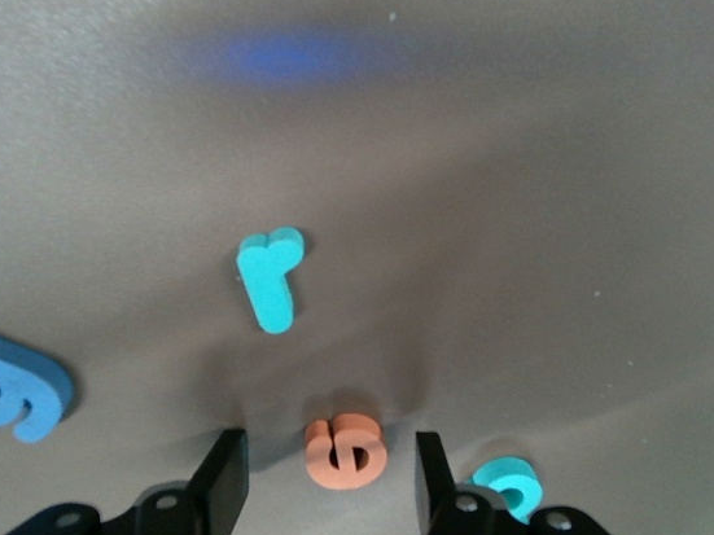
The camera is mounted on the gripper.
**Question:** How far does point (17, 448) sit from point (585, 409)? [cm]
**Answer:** 17.8 cm

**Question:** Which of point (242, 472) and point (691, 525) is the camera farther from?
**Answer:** point (691, 525)

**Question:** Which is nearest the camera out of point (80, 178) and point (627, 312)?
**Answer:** point (80, 178)

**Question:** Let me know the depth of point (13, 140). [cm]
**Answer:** 11.4 cm

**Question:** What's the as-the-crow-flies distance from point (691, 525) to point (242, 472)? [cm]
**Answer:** 18.4 cm

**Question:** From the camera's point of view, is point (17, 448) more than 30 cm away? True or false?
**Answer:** false

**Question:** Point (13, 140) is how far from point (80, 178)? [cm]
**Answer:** 1.5 cm

